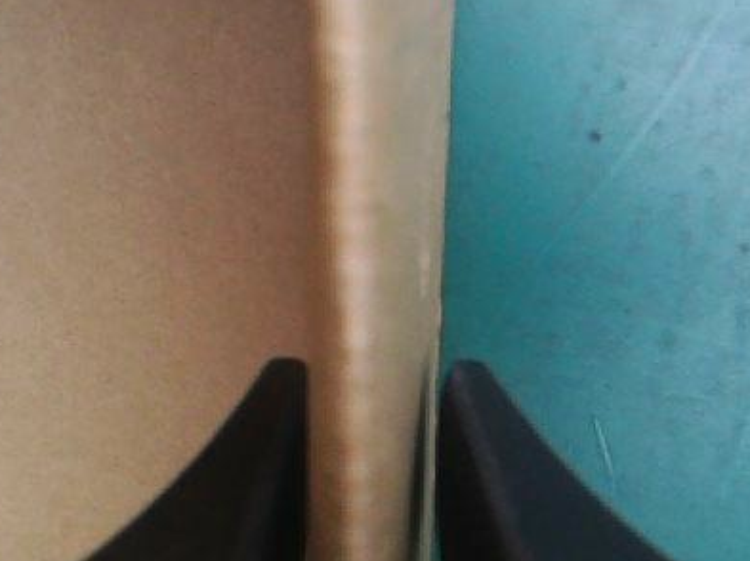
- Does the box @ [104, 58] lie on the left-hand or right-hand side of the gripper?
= left
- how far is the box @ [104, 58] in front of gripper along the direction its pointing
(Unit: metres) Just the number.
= 0.062
